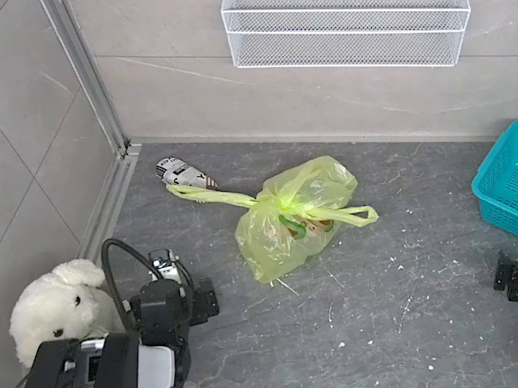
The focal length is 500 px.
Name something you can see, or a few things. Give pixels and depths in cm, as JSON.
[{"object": "white wire mesh basket", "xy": [408, 25], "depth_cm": 90.0}]
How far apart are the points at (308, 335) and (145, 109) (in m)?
0.664
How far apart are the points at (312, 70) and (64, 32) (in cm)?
49.9
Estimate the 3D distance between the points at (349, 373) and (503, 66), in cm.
71.5
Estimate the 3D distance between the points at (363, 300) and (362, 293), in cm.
1.5
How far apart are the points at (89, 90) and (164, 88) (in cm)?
15.6
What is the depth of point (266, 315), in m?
0.948
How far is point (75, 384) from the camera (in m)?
0.513
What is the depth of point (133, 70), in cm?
111.1
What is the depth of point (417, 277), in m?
0.999
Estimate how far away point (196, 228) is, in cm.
107.7
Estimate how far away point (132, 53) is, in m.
1.082
